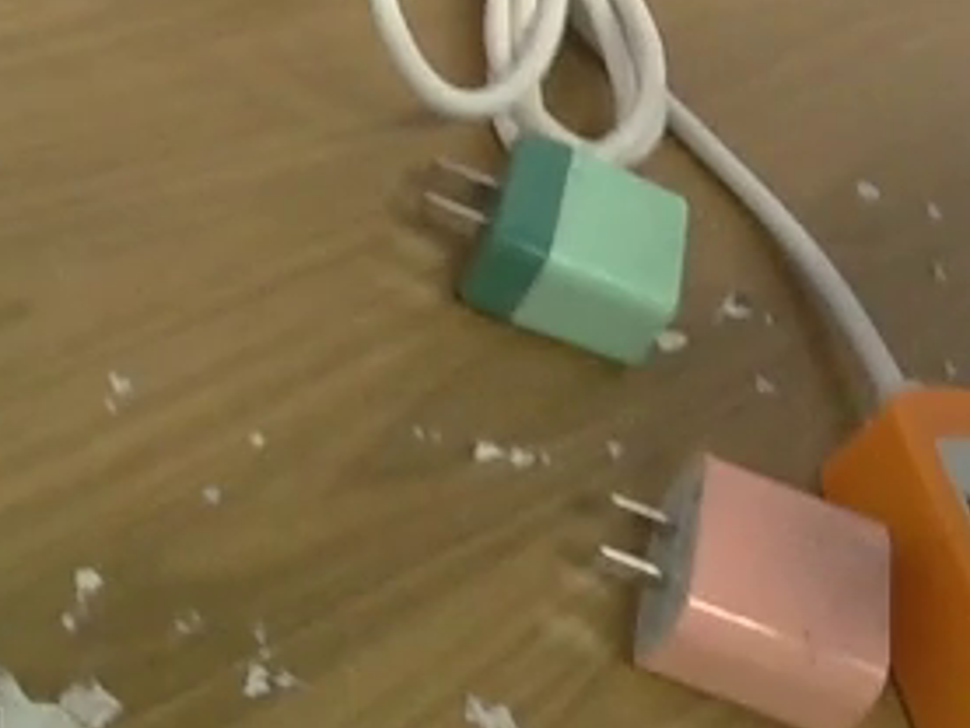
Query: Suppose you trimmed away the right half of the picture. Would most of the plug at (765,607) remain?
a. yes b. no
Result: b
Query: If the camera swivels sideways, in which direction, left or right, is the plug lost before it is ever centred?
a. right b. left
Result: b
